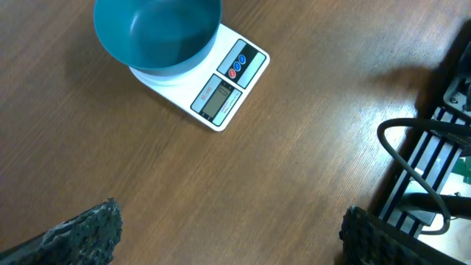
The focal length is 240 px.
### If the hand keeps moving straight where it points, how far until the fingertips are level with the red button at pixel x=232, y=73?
31.4 cm

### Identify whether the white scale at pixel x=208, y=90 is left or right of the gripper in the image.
left

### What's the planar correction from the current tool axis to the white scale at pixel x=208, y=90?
left: 4.3 cm, down: 3.4 cm

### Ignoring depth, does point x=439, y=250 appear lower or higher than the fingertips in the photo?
lower

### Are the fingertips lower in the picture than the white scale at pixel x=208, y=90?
yes

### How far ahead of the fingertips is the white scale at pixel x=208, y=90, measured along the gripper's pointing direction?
29.6 cm

